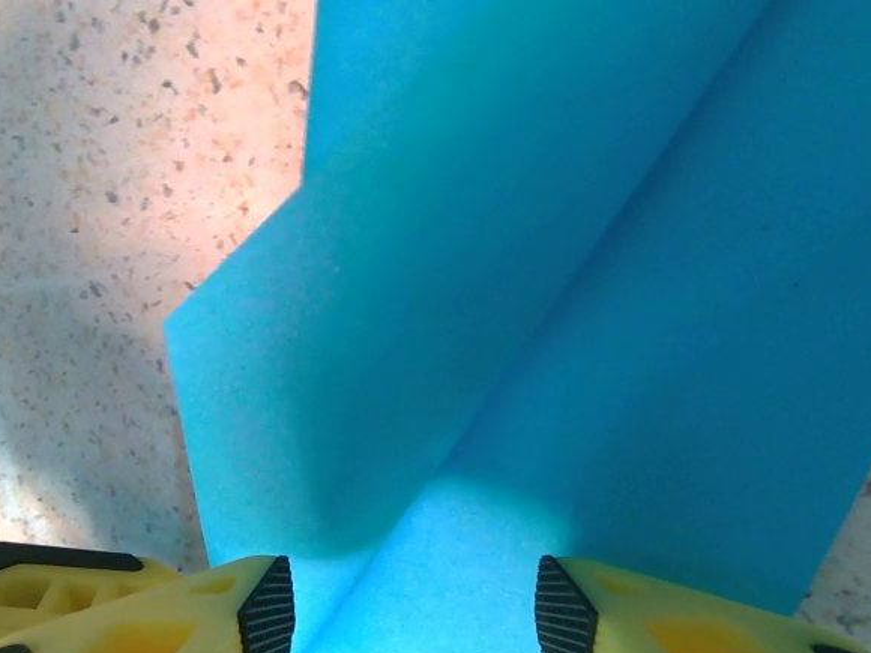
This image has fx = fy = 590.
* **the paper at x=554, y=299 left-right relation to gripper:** right
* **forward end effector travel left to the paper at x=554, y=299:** 16 mm
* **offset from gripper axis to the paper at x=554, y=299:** 21 mm right, then 42 mm up
